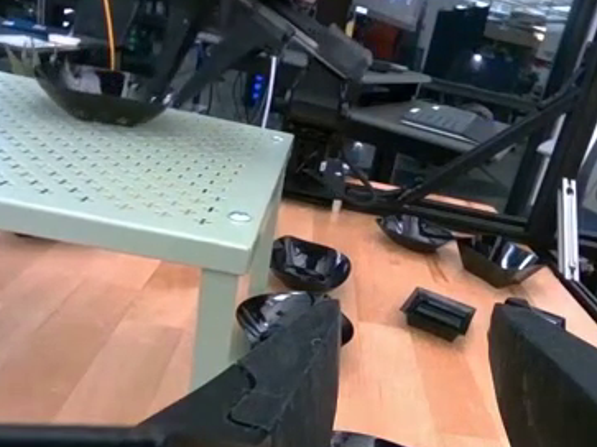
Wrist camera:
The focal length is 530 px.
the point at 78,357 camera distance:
0.36 m.
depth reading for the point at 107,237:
0.23 m.
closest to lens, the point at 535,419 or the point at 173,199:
The point at 535,419.
